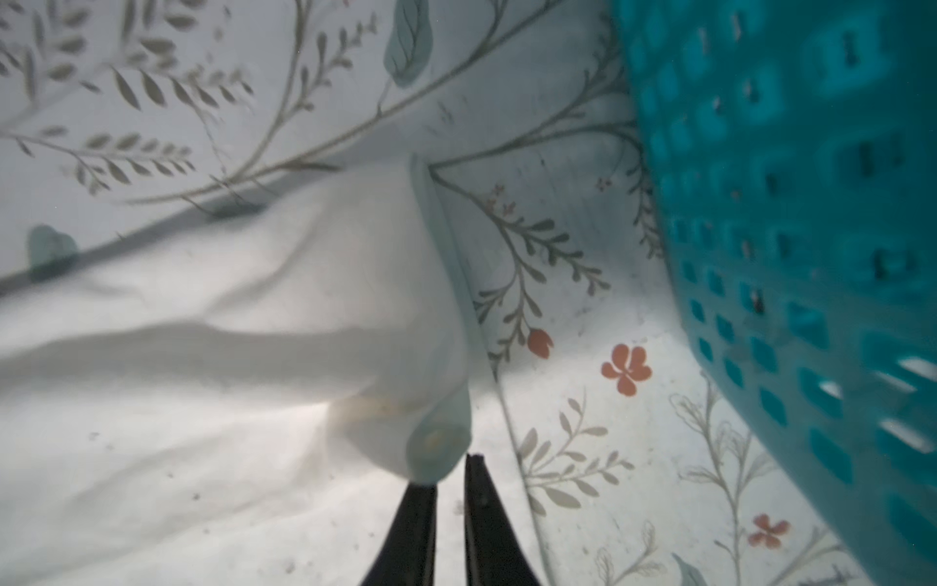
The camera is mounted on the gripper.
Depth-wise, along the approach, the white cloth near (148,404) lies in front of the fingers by 0.8 inches.
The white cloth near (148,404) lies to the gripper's left.
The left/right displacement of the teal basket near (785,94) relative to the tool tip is 1.7 inches right.
